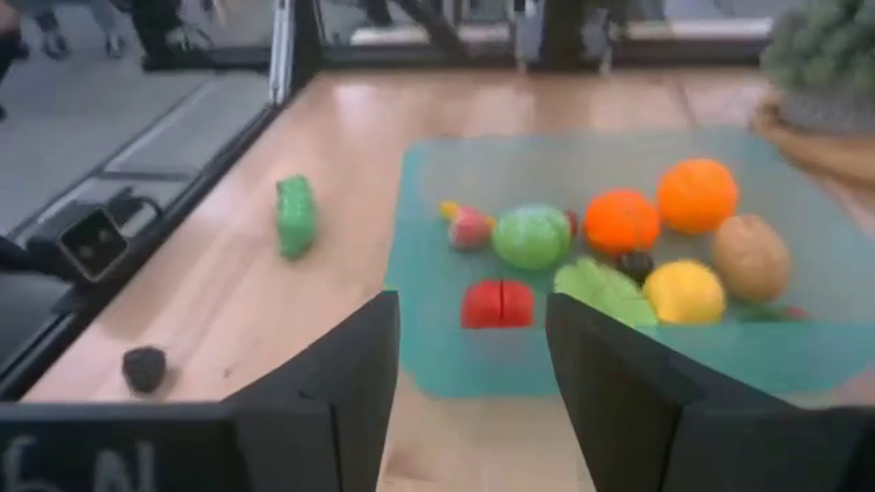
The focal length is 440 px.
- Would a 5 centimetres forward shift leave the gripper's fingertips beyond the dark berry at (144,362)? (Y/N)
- N
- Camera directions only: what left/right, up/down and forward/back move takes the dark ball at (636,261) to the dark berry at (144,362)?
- 30.5 centimetres left; 5.8 centimetres down; 3.5 centimetres back
